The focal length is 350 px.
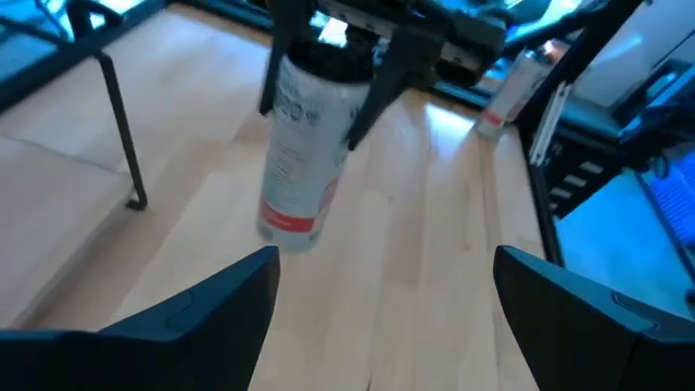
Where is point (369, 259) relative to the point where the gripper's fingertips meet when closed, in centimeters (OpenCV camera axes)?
(1.3, 5.2, 31.0)

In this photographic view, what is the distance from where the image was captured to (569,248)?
1.817m

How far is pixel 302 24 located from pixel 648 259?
2.471 meters

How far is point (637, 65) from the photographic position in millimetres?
2797

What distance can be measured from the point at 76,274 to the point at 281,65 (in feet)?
0.919

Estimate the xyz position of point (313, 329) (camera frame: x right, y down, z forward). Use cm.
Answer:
(-3.7, 13.0, 35.0)

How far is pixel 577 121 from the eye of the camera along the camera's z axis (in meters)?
0.750

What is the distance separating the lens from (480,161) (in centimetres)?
60.6

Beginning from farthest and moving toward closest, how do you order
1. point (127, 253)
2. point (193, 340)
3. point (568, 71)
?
point (568, 71), point (127, 253), point (193, 340)

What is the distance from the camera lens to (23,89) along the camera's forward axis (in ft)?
1.391

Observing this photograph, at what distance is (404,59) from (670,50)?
3.618m

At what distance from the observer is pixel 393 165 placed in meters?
0.535

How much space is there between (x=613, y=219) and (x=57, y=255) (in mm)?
2573

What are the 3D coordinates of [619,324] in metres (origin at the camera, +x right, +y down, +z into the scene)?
(0.047, 0.022, 0.060)

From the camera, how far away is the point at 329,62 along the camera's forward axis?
0.219 meters

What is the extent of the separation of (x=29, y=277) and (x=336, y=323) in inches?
10.22

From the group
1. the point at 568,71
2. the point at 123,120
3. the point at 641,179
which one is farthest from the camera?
the point at 641,179

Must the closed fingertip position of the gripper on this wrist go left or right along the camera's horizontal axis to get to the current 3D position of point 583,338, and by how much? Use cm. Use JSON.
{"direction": "right", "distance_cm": 3.6}

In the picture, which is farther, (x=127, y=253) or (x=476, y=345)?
(x=476, y=345)

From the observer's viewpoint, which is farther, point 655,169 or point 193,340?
point 655,169

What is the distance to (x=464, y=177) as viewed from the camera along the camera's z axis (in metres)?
0.565

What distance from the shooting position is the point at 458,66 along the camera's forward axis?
0.232 metres

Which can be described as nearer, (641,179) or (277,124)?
(277,124)

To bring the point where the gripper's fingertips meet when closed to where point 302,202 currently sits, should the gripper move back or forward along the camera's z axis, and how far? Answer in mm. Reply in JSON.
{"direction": "forward", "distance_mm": 146}

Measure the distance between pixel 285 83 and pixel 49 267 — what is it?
0.247 meters

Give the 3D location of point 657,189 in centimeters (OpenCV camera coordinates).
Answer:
(209.0, -6.6, 236.8)

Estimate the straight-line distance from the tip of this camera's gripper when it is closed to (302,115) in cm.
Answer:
13.0
